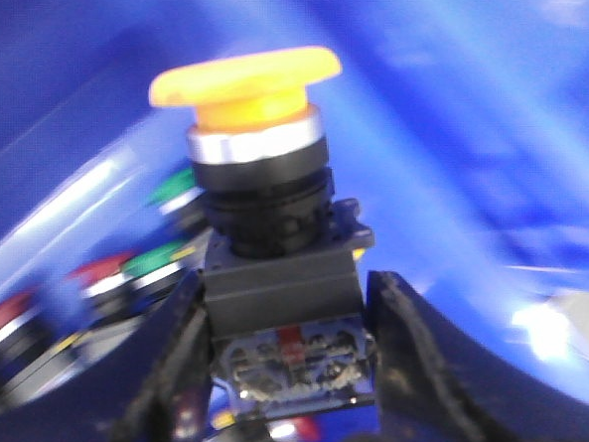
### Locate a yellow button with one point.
column 254, row 177

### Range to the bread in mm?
No bread in view, so I can't say.

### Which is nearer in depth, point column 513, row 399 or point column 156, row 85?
Point column 513, row 399.

